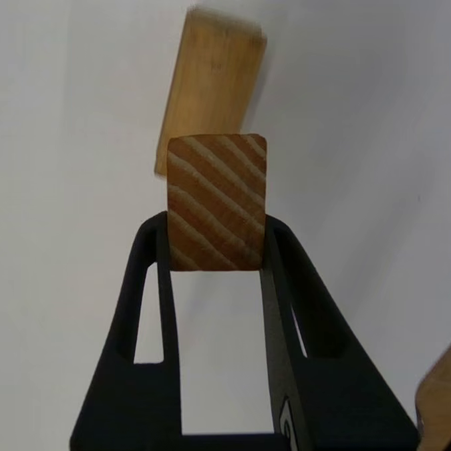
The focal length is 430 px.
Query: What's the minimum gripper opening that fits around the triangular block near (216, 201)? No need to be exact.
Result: Somewhere near 1 in.
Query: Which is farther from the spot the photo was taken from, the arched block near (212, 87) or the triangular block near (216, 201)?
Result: The arched block, I'd say.
